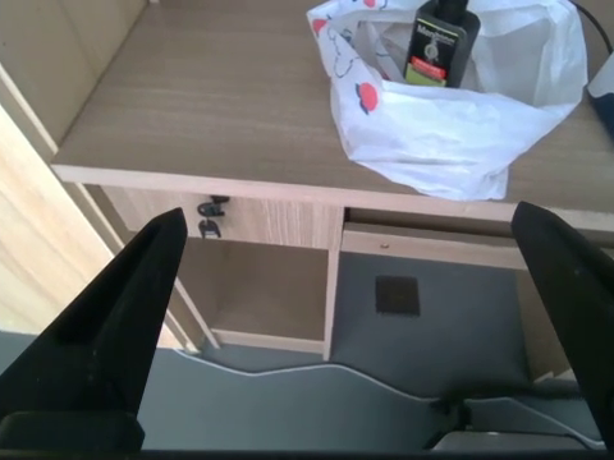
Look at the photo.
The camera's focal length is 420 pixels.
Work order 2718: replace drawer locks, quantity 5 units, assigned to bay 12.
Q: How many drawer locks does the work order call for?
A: The work order calls for 5 units.
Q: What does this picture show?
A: It shows a robot gripper in front of a wooden desk that has a white plastic bag and a dark bottle on it.
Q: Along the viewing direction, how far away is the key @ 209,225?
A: Approximately 19.6 inches.
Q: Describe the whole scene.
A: A wooden desk is seen from above, with a white plastic bag and a dark bottle on top of it. Below the desktop there is a drawer with keys hanging from its lock, an open compartment, and a grey floor with a cable running across it. Two black gripper fingers reach in from the left and right sides.
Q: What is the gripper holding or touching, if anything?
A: Nothing, it's empty.
